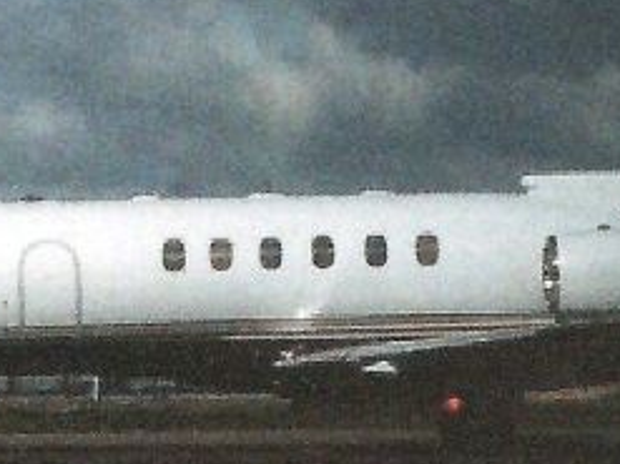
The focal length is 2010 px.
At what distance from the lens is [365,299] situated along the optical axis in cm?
2676

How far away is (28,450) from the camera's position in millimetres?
28691

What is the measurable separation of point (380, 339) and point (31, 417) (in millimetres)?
15464

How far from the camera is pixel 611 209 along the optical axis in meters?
27.3

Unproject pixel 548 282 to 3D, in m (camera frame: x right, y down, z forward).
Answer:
(3.13, 0.66, 26.34)

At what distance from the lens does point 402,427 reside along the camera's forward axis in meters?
35.3

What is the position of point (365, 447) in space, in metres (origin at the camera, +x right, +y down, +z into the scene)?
(0.76, 2.97, 27.68)

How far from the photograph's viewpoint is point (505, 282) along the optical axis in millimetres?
26575

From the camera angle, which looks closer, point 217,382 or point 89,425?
point 217,382

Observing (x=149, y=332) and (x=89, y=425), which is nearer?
(x=149, y=332)

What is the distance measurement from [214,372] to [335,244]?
2.49 meters

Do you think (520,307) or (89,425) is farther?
(89,425)

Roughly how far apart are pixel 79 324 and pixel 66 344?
396 mm

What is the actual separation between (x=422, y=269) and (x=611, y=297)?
254 cm

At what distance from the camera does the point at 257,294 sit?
2702cm

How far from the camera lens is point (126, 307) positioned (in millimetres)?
27481

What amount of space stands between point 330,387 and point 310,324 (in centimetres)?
89

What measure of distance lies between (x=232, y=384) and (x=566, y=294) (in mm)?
4878

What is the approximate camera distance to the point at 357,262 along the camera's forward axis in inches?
1057

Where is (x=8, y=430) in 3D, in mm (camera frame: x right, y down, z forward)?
(-5221, 3444, 35260)

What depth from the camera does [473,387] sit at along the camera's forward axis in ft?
86.5
